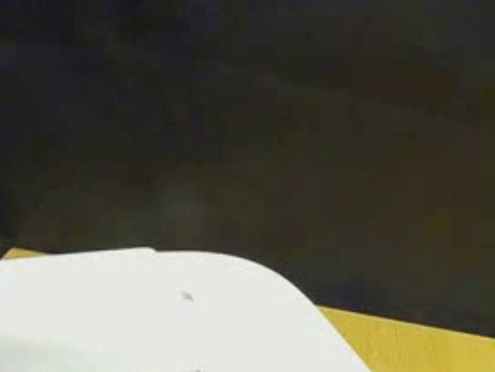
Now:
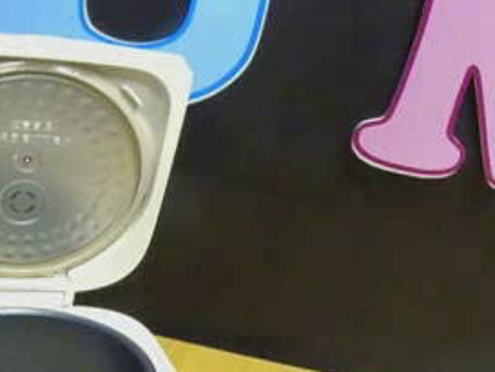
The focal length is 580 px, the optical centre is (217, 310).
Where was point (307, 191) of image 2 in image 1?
[491, 106]
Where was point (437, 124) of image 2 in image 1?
out of view
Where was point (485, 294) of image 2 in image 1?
out of view
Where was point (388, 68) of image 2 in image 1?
out of view
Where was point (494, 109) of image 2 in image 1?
out of view
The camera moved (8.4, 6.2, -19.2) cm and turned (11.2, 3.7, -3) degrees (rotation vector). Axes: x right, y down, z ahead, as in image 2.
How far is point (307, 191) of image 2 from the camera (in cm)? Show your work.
Same point in image 1: (491, 106)
Lens distortion: too large to triangulate
Estimated depth ≈ 58.9 cm
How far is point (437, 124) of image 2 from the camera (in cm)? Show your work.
Same point in image 1: out of view, so can't triangulate
Estimated depth ≈ 51.7 cm
